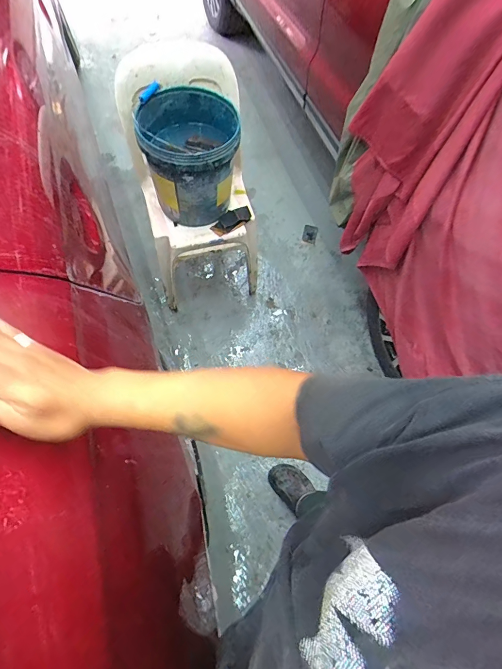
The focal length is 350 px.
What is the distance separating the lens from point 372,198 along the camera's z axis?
1.164 metres

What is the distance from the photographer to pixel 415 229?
1.055 meters

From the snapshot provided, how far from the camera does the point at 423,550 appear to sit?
0.675ft

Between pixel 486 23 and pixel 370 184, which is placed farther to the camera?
pixel 370 184

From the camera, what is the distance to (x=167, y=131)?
1.197 m

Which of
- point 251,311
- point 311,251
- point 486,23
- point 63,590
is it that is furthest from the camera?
point 311,251

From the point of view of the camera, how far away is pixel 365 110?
1077 millimetres

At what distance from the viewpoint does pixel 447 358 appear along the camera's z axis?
115.9 cm

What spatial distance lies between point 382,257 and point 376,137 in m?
0.361

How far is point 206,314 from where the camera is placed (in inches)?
64.56

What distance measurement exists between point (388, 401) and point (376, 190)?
1.060 m

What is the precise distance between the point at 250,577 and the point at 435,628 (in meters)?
1.242

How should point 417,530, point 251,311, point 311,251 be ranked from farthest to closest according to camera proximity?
point 311,251, point 251,311, point 417,530

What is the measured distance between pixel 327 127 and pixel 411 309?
3.060ft

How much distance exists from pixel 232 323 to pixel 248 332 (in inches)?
3.54

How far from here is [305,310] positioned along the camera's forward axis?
5.448ft

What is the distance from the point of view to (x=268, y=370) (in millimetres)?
386

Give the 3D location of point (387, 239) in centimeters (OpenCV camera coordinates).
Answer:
(44.6, -30.9, 115.6)

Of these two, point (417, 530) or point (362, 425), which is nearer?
point (417, 530)

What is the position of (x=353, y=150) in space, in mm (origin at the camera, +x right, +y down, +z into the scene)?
(345, -619, 1190)

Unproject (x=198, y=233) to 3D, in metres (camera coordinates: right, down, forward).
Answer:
(-0.189, -0.365, 1.285)

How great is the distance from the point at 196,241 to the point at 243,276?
0.470m
